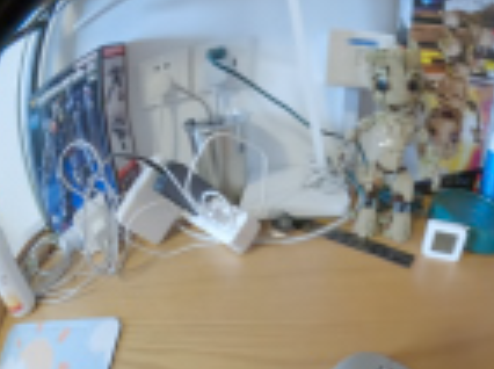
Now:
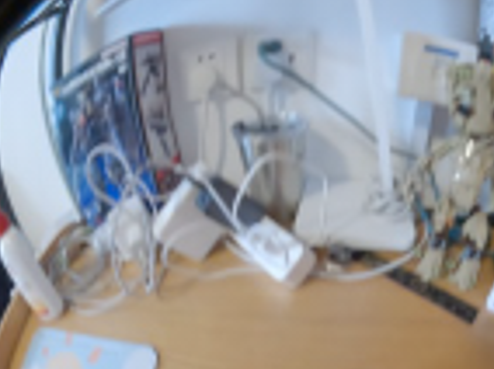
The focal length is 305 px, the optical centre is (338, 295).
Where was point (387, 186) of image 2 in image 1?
[321, 163]
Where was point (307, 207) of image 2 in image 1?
[251, 190]
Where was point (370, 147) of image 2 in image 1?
[305, 133]
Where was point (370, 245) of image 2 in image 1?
[309, 213]
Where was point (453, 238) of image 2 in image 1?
[384, 199]
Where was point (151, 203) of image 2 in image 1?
[113, 201]
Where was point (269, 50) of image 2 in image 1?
[216, 56]
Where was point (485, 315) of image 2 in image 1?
[422, 260]
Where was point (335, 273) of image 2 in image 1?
[279, 238]
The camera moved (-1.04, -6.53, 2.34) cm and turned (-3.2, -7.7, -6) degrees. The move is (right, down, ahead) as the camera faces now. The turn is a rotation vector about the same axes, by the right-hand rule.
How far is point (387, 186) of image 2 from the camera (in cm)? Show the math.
Match in image 1: (321, 163)
Lens distortion: too large to triangulate
Depth by eye ≈ 34.1 cm
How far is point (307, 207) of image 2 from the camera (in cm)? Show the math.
Match in image 1: (251, 190)
Lens distortion: too large to triangulate
Depth by eye ≈ 37.0 cm
